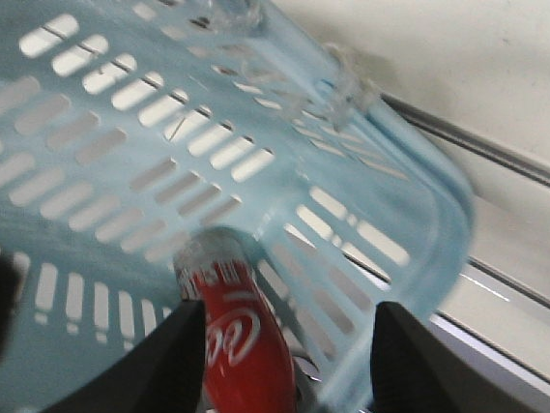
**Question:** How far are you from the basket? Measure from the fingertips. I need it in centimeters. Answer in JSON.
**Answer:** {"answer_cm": 23.7}

